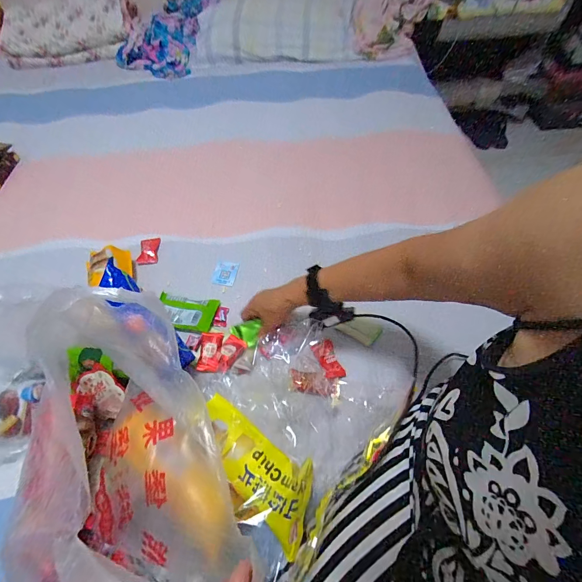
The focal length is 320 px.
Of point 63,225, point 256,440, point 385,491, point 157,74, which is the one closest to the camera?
point 385,491

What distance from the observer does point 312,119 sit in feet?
3.636

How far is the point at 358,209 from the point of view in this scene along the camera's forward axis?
1094 millimetres

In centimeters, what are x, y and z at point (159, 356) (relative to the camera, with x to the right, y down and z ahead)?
(-17.4, 8.7, 41.8)

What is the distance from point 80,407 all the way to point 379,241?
2.165ft

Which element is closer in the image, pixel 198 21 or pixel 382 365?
pixel 382 365

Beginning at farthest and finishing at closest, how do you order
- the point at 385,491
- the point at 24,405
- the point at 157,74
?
the point at 157,74, the point at 24,405, the point at 385,491

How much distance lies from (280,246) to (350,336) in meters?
0.263

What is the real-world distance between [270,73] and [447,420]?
4.386 feet

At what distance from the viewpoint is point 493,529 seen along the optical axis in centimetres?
23.3

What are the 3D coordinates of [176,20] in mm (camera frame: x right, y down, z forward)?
(-473, -1116, 1269)

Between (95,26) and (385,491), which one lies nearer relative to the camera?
(385,491)

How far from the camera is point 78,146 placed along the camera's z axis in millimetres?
1181

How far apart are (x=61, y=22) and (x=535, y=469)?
1.893 meters

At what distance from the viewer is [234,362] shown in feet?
1.848

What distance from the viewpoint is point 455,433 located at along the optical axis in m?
0.270

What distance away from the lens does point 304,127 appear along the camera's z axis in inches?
44.81

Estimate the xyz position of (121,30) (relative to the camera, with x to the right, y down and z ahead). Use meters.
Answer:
(-0.682, -1.047, 1.232)

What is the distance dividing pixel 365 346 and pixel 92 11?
1.629 meters

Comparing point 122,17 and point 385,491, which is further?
point 122,17

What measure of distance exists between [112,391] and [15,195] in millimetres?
807

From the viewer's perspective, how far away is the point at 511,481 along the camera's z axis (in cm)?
22.5

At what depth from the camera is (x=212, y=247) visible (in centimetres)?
72.6
